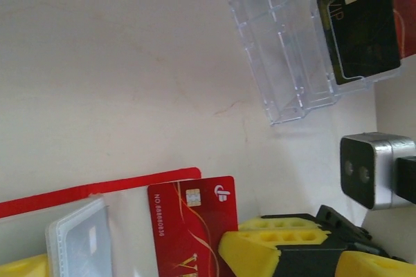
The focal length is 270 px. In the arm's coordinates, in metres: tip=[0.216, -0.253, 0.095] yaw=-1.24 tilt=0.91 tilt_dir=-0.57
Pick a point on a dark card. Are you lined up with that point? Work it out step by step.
Dark card: at (360, 35)
Where the gripper would land if lowered vertically: (107, 238)
Gap right in the picture ≈ 0.207 m
Gap up in the picture ≈ 0.160 m
Picture right, in the arm's axes = (cos(yaw), sin(yaw)) = (cos(-1.24), sin(-1.24)) = (0.325, -0.946)
Picture up, in the arm's axes = (-sin(yaw), cos(yaw)) = (0.946, 0.325)
Move = gap right * picture right + gap up * picture up = 0.207 * (0.325, -0.946) + 0.160 * (0.946, 0.325) = (0.219, -0.144) m
New position = tip + move = (0.216, -0.253) + (0.219, -0.144) = (0.435, -0.397) m
Distance to move = sqrt(0.219^2 + (-0.144)^2) = 0.262 m
Lined up (within 0.02 m)? 0.262 >= 0.02, so no
